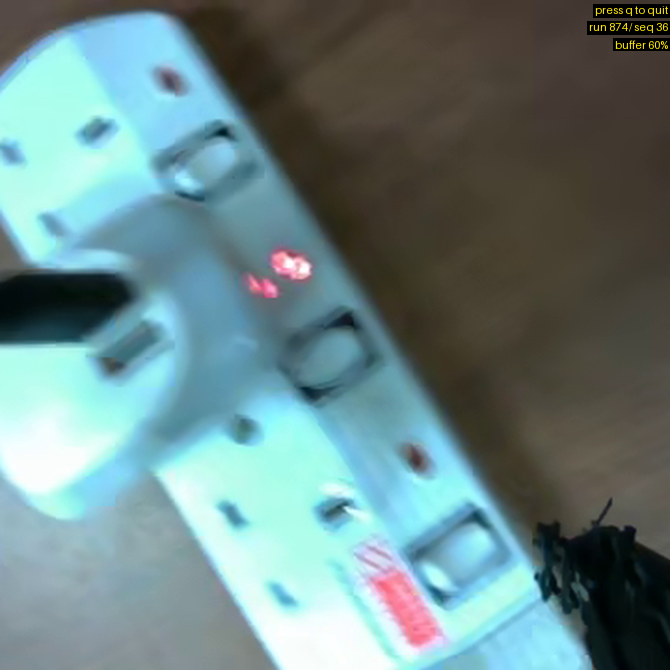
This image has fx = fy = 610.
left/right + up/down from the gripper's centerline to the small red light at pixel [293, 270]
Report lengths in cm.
right: 0.1 cm and up: 2.5 cm
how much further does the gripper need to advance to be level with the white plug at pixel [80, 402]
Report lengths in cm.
3.1 cm
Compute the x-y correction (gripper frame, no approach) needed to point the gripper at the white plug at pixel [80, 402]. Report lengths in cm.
left: 4.1 cm and up: 0.9 cm
